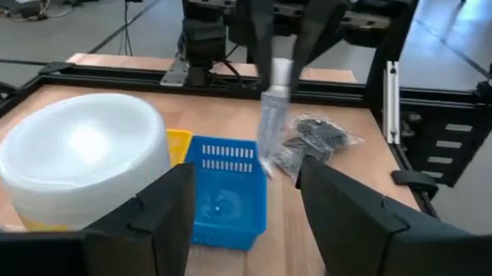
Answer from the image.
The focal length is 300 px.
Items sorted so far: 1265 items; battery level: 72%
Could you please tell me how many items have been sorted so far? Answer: So far, 1265 items have been sorted.
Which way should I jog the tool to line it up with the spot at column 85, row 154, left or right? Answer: Left.
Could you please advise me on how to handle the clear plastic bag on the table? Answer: Please pinch a fold of the bag gently and lift it slowly so that its contents don't spill.
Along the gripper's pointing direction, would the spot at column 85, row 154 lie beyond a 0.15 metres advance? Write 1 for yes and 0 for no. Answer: 0
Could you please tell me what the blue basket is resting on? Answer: The blue basket is resting on the wooden tabletop.
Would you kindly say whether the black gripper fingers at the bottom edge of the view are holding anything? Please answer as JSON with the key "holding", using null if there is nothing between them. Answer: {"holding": null}
